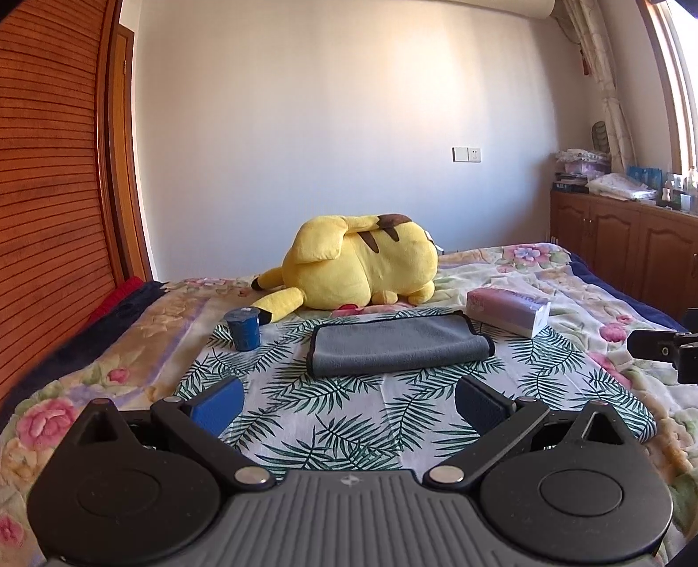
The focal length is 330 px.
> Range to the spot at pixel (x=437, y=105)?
1.59 meters
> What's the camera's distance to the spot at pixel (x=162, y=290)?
0.88 meters
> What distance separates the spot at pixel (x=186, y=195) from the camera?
1.67 meters
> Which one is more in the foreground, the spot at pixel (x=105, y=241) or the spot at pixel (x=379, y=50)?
The spot at pixel (x=105, y=241)
